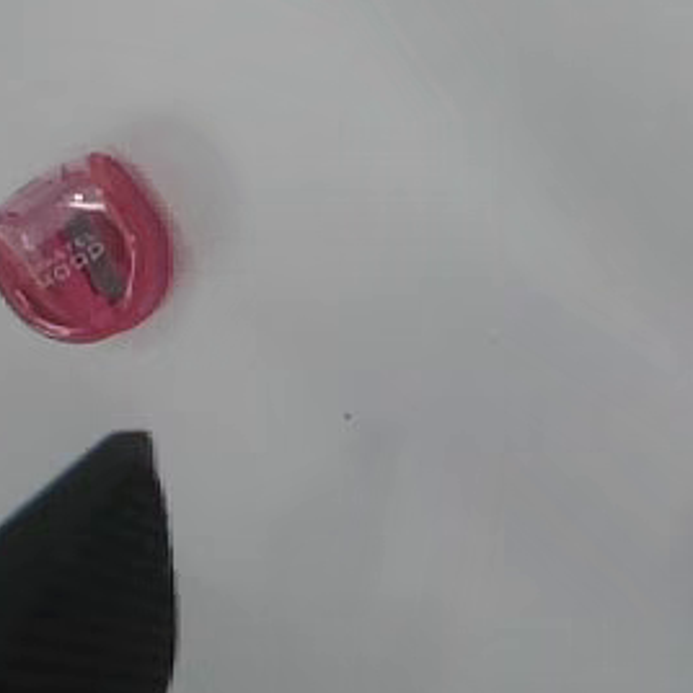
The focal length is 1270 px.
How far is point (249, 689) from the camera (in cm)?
31.0
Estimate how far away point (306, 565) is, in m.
0.31
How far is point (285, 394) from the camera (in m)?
0.31
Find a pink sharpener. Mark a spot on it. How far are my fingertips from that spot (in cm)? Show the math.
Where the fingertips would meet: at (497, 464), depth ≈ 12.1 cm
Pink sharpener: at (78, 249), depth ≈ 29.1 cm
Ahead = object depth − fingertip depth = 29.1 − 12.1 = 17.0 cm
Right of the fingertips ≈ -9.7 cm
Down from the fingertips ≈ -1.4 cm
Total distance = √(ahead² + right² + down²) = √(17.0² + (-9.7)² + (-1.4)²) = 19.6 cm
